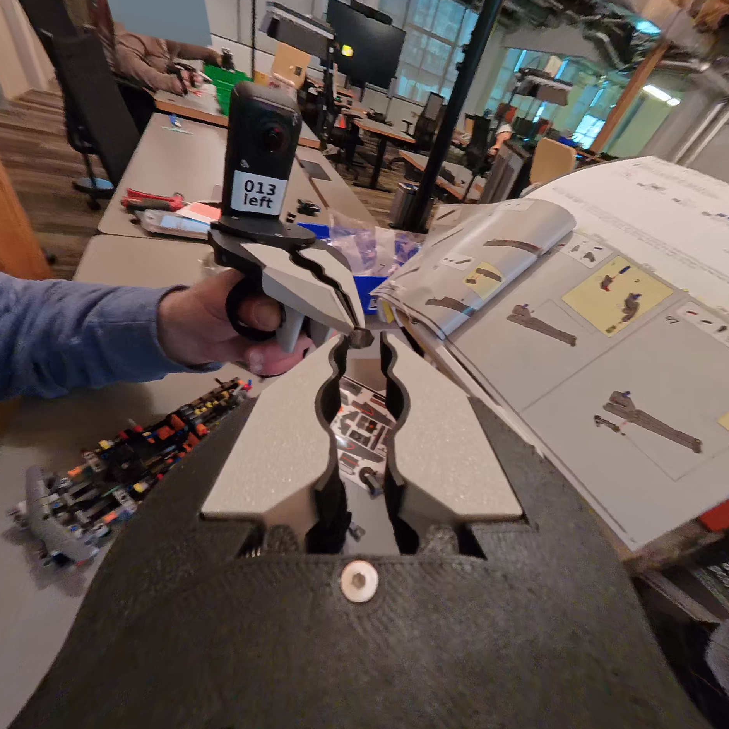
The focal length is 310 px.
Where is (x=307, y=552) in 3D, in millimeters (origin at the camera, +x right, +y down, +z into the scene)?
(-61, 200, 331)

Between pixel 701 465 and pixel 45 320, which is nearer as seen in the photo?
pixel 701 465

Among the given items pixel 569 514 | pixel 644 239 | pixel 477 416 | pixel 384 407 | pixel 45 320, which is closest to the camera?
pixel 569 514

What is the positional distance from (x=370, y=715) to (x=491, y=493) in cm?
4.3

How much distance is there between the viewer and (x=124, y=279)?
55.5 centimetres

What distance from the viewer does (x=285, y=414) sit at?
3.42 inches

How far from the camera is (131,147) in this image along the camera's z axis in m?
1.025

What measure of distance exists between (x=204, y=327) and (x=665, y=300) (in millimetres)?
413

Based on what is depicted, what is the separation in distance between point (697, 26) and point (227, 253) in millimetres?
7977

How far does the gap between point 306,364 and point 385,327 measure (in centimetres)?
57.5

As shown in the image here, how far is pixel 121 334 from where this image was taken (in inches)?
10.89

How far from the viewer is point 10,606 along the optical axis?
0.253m

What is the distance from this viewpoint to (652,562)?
1.119 feet

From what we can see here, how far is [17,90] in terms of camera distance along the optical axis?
316.1 centimetres

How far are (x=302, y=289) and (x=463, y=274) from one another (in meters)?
0.253

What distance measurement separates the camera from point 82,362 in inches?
11.82

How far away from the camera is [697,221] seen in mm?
340

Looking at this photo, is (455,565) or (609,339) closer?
(455,565)

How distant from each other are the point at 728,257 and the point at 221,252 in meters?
0.457

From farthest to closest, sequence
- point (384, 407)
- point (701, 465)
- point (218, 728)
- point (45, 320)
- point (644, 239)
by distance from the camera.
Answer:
point (384, 407), point (644, 239), point (45, 320), point (701, 465), point (218, 728)

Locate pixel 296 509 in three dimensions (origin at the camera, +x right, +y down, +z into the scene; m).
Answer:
(-0.015, 0.031, 0.066)

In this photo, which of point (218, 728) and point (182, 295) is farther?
point (182, 295)

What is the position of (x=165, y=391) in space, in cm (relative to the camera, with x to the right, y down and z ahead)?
(-27.2, 3.7, 42.3)
